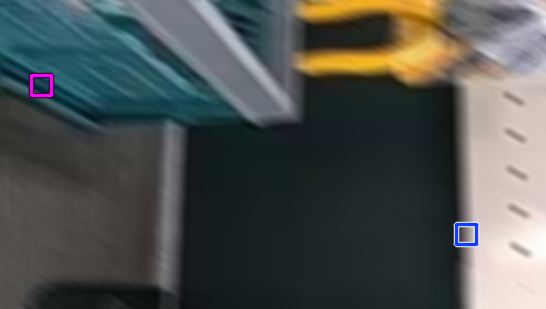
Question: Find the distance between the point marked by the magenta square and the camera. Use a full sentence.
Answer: The distance between the lens and the point marked by the magenta square is 16.9in.

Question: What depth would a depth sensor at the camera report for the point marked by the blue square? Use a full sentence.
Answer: Relative to the camera, the point marked by the blue square sits at a depth of 18.4in.

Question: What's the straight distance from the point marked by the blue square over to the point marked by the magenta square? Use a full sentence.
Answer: The straight-line distance between the point marked by the blue square and the point marked by the magenta square is 12.3in.

